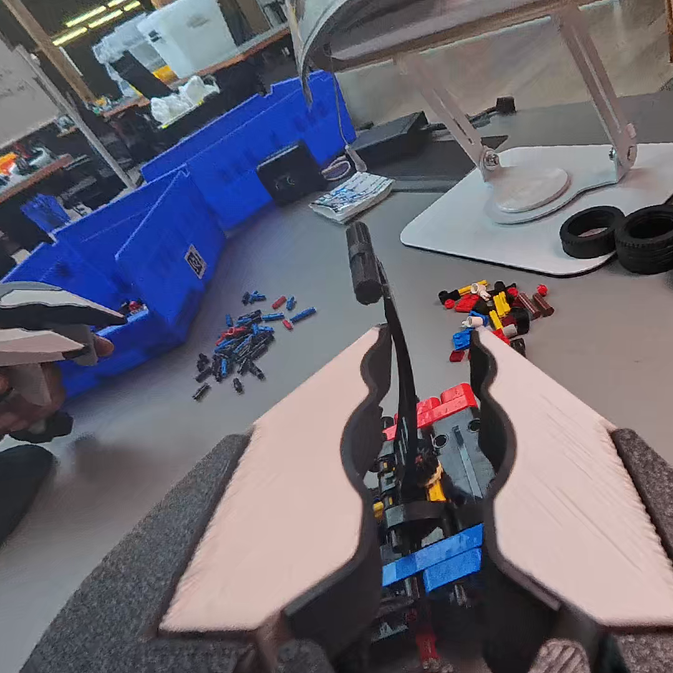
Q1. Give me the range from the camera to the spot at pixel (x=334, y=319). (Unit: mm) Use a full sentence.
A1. In this image, the depth of the spot at pixel (x=334, y=319) is roughly 438 mm.

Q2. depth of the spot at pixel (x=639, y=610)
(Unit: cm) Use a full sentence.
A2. In this image, the depth of the spot at pixel (x=639, y=610) is roughly 5.5 cm.

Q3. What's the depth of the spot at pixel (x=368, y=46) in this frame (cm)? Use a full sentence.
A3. The spot at pixel (x=368, y=46) sits 37.0 cm from the camera.

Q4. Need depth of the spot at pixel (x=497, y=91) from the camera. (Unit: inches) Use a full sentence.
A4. From the viewpoint of this photo, the spot at pixel (x=497, y=91) is 122.2 in away.

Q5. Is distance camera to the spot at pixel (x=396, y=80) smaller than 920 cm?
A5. yes

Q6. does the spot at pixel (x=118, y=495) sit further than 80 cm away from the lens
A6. no

